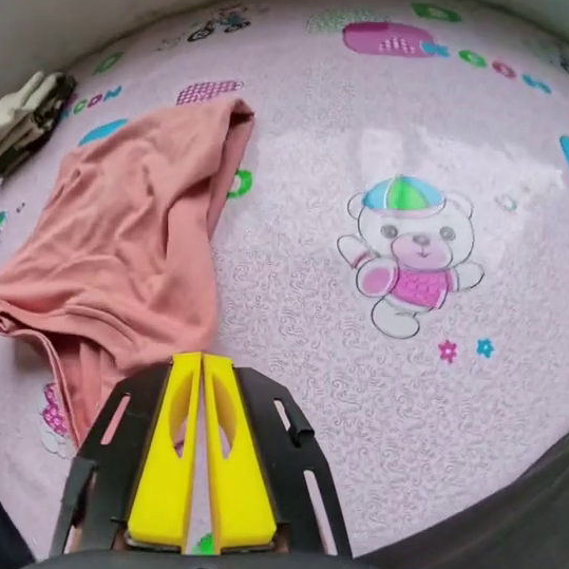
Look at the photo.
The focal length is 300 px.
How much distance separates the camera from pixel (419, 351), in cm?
Approximately 29.6 cm
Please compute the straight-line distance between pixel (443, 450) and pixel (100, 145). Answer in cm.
Approximately 67.3 cm
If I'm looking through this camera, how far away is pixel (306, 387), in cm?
Approximately 29.6 cm
